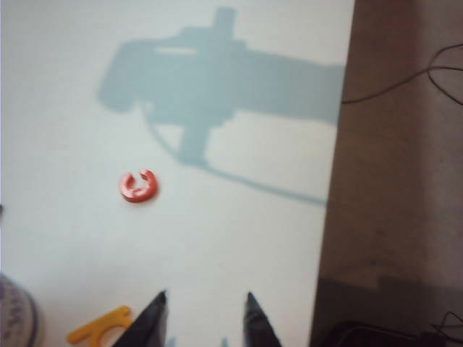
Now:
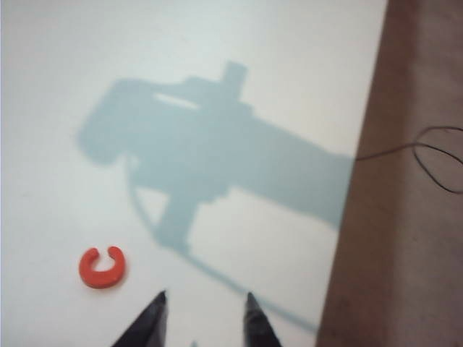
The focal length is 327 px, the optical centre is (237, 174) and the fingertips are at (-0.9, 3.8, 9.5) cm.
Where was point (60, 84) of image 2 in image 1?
[73, 56]
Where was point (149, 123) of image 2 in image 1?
[155, 73]
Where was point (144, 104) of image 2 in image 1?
[148, 58]
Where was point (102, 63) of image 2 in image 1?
[105, 32]
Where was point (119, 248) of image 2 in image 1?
[150, 170]
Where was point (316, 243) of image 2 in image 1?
[318, 140]
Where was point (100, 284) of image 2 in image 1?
[138, 199]
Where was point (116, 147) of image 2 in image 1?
[130, 97]
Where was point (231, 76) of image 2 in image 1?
[221, 19]
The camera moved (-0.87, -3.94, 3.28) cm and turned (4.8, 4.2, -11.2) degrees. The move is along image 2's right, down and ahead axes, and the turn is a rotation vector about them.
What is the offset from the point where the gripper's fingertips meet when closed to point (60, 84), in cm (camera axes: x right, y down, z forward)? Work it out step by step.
Match in image 1: (73, 56)
Lens distortion: small
Without the rotation = (73, 56) rotated by (-4.8, -4.2, 11.2) degrees = (72, 50)
Shift in y = 50 − 84 = -34 px
Pixels from centre = 50 − 174 = -124 px
Depth = (focal length × move down − pixels from centre × move ahead) ÷ shift = (327 × (-3.94) − (-124) × 3.28) ÷ (-34) = (-1288.38 − (-406.72)) ÷ (-34) = -881.66 ÷ (-34) = 25.9 cm
Right of the camera ≈ -13.8 cm
Down from the camera ≈ -7.1 cm
From the fingertips = (right, down, depth) − fingertips = (-13.8, -7.1, 25.9) − (-0.9, 3.8, 9.5) = (-12.9, -10.9, 16.4) cm
Between the fingers? no
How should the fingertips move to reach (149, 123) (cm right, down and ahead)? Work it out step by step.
Match in image 1: (155, 73)
Lens distortion: small
Without the rotation = (155, 73) rotated by (-4.8, -4.2, 11.2) degrees = (150, 84)
Shift in y = 84 − 123 = -39 px
Pixels from centre = 84 − 174 = -90 px
Depth = (focal length × move down − pixels from centre × move ahead) ÷ shift = (327 × (-3.94) − (-90) × 3.28) ÷ (-39) = (-1288.38 − (-295.2)) ÷ (-39) = -993.18 ÷ (-39) = 25.5 cm
Right of the camera = (x − centre x) × depth ÷ focal length = (149 − 237) × 25.5 ÷ 327 = -6.9 cm
Down from the camera = (y − centre y) × depth ÷ focal length = (123 − 174) × 25.5 ÷ 327 = -4.0 cm
From the fingertips = (right, down, depth) − fingertips = (-6.9, -4.0, 25.5) − (-0.9, 3.8, 9.5) = (-6.0, -7.8, 16.0) cm
Between the fingers? no
